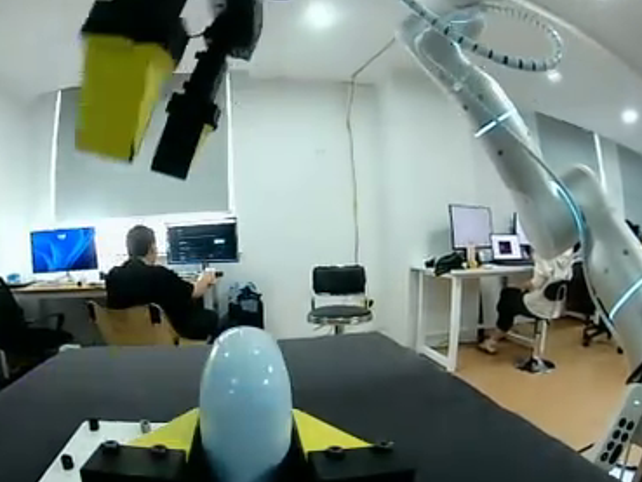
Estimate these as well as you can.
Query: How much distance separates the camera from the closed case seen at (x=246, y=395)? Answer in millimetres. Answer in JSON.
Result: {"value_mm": 87}
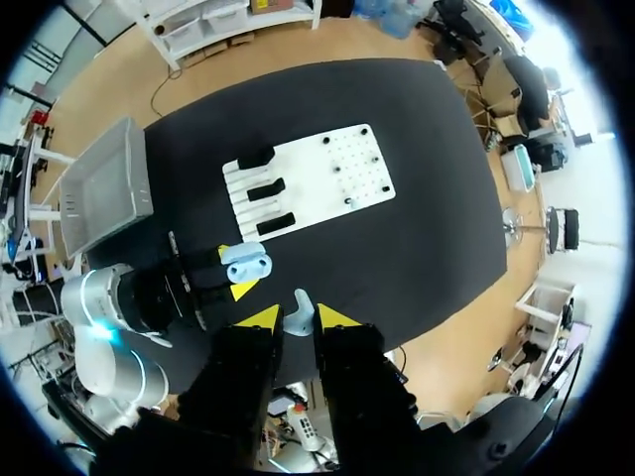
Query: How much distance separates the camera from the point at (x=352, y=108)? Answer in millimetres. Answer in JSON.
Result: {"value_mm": 370}
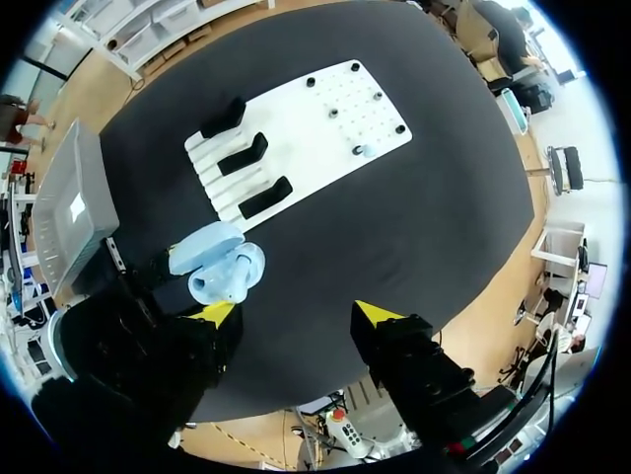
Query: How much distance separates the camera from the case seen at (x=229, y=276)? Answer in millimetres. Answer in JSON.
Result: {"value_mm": 106}
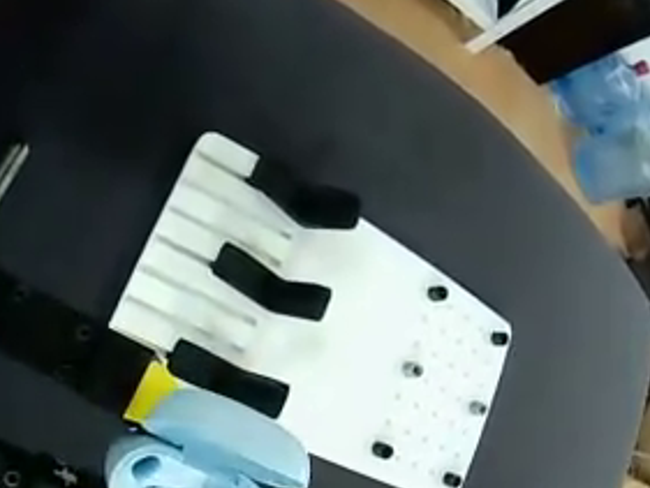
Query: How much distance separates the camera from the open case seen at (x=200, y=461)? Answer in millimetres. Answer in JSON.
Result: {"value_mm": 117}
